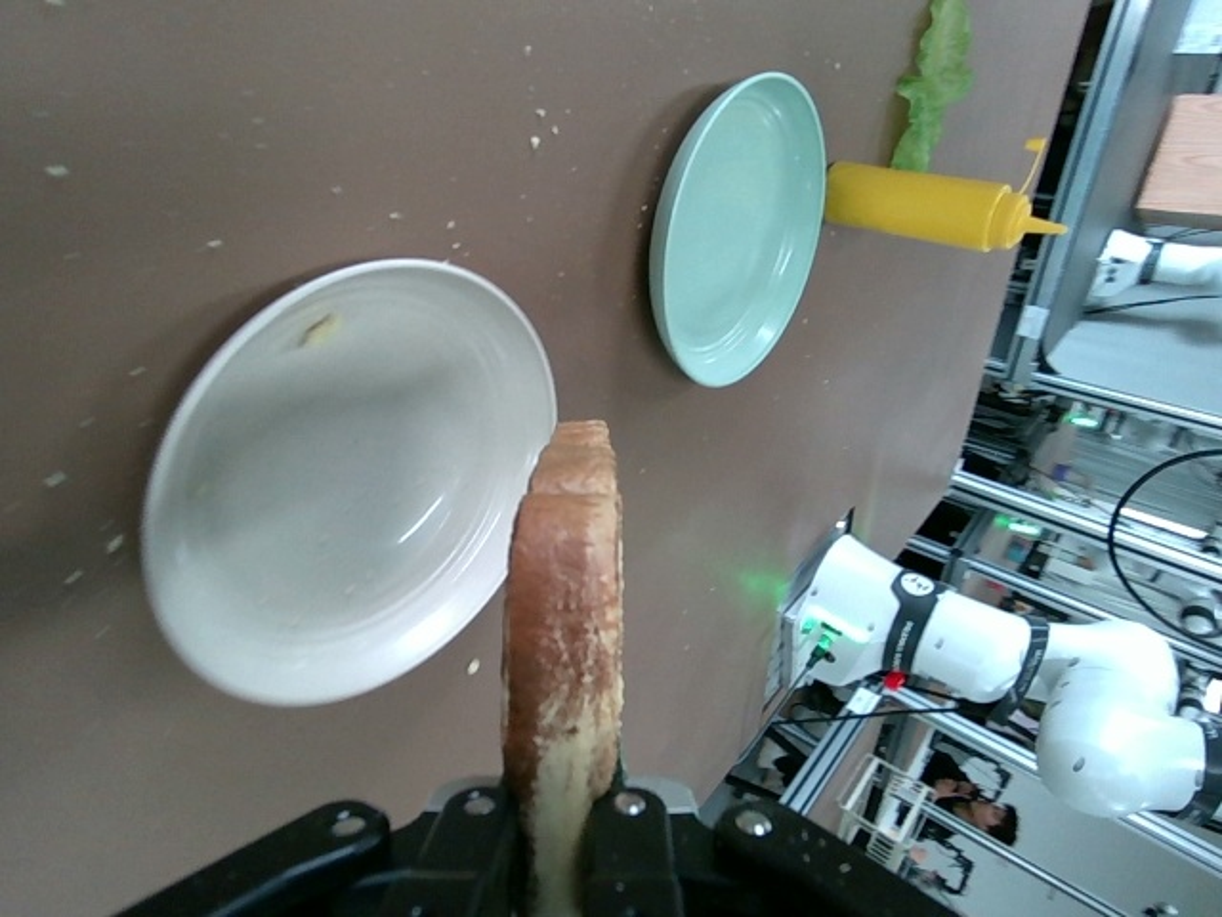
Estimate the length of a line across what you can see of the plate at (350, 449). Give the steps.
Physical size ≈ 19.2 cm
Edge pixels: (268, 702), (416, 259)
Apparent size = √((416 − 268)² + (702 − 259)²) = 467 px
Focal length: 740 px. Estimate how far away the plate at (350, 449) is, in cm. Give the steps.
Distance = focal length × physical size / apparent size = 740 × 19.2 / 467 = 30.4 cm
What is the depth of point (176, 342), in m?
0.25
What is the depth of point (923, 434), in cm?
118.4
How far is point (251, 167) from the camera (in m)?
0.26
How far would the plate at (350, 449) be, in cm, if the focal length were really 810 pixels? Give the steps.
Distance = focal length × physical size / apparent size = 810 × 19.2 / 467 = 33.3 cm
